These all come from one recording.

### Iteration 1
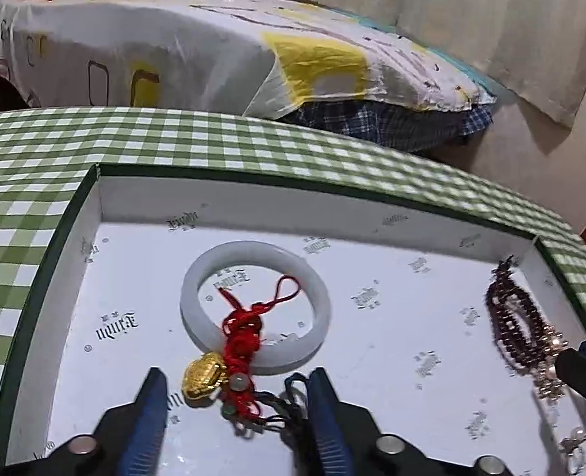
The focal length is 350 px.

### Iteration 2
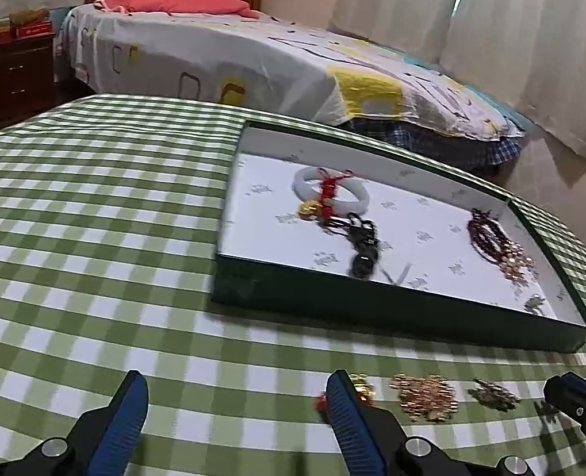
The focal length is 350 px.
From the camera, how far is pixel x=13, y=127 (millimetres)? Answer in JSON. {"value_mm": 384}
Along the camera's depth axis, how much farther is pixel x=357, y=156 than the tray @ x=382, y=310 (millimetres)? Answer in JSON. {"value_mm": 166}
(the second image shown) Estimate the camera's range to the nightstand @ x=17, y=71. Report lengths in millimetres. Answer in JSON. {"value_mm": 1338}
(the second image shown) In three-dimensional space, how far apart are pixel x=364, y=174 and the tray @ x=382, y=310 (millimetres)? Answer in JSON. {"value_mm": 206}
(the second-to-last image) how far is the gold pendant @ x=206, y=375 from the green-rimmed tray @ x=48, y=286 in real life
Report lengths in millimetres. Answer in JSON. {"value_mm": 69}
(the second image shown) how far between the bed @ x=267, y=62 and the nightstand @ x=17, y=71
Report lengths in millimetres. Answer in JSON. {"value_mm": 1684}
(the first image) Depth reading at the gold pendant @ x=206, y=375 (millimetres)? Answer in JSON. {"value_mm": 120}
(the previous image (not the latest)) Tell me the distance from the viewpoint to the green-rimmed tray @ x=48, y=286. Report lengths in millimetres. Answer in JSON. {"value_mm": 107}
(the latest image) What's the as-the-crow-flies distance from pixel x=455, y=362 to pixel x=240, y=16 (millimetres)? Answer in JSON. {"value_mm": 2298}
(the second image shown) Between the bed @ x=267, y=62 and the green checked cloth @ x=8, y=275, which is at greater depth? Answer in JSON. {"value": "bed"}
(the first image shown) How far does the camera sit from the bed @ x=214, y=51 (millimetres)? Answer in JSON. {"value_mm": 400}
